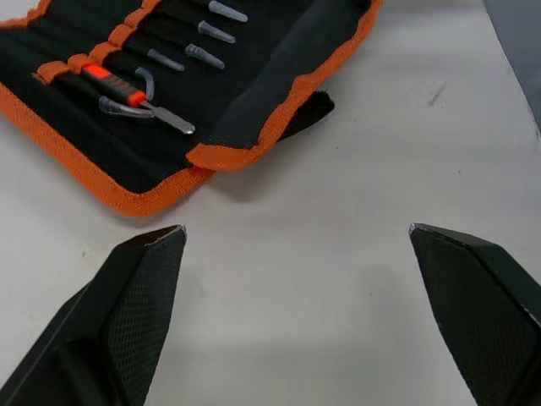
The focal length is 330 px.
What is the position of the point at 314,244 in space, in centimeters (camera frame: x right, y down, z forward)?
(1.7, 1.6, 13.0)

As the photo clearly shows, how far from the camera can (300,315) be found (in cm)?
11.8

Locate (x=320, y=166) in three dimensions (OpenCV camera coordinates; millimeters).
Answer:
(22, -16, 148)

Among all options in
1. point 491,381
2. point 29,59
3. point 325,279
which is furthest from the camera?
point 29,59

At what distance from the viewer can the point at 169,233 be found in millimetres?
91

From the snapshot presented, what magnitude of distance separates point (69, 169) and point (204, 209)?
0.190ft

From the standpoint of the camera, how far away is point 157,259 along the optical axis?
79mm

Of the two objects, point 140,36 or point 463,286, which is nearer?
point 463,286

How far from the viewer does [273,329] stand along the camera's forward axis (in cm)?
11.6

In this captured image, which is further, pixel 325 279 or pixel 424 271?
pixel 325 279

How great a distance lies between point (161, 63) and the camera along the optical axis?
17.1cm

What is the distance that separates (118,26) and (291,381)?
0.652 ft

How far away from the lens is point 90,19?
0.190 m

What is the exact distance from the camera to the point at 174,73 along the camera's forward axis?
168 mm

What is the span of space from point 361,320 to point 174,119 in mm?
114

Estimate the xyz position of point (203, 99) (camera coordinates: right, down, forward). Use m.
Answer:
(-0.032, -0.050, 0.159)

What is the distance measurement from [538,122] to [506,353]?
142 millimetres

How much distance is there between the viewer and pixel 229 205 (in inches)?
5.54

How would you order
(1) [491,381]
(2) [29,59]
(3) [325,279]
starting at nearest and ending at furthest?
(1) [491,381]
(3) [325,279]
(2) [29,59]

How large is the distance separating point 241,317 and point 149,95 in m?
0.112

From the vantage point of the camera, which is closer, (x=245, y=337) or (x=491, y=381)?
(x=491, y=381)

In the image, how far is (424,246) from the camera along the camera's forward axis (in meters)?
0.094
